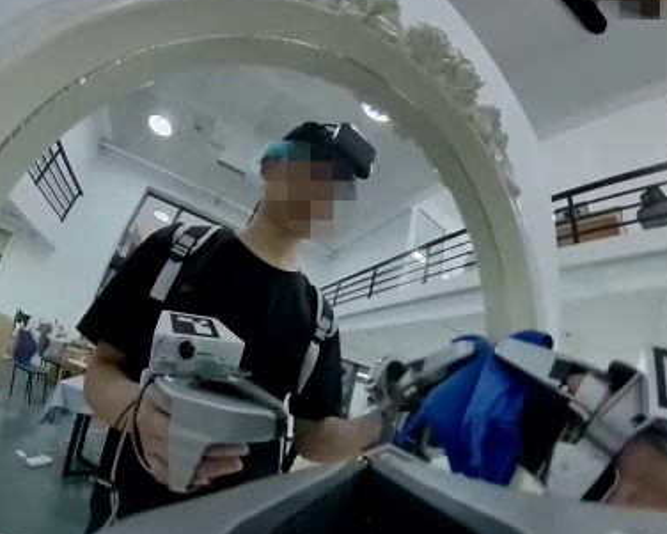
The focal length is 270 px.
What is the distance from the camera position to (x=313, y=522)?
0.189ft

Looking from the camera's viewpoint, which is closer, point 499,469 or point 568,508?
point 568,508

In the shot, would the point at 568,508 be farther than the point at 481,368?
No

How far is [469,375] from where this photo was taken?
214 millimetres

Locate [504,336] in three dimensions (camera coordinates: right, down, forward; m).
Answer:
(0.202, 0.075, 0.272)

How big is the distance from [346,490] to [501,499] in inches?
2.13

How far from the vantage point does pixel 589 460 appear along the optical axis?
0.099 meters

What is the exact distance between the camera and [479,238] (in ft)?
0.970

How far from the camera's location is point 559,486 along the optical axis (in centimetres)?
10.1

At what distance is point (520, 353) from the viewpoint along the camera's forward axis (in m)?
0.190

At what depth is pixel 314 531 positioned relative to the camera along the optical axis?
0.057 metres

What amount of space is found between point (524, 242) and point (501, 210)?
45 mm

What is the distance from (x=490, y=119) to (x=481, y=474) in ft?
1.165

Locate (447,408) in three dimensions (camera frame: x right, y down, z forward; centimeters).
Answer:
(10.1, 12.3, 20.1)

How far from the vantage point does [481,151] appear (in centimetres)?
26.7

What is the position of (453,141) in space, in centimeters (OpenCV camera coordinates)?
(12.5, -14.2, 27.4)

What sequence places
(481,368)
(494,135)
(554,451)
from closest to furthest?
(554,451) < (481,368) < (494,135)

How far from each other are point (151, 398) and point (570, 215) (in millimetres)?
3465

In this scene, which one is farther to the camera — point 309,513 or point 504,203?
point 504,203

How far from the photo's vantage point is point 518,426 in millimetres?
163

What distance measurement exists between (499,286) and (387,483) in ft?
0.915

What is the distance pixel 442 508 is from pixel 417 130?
0.323 meters

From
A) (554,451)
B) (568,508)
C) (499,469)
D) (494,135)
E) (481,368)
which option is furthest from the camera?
(494,135)
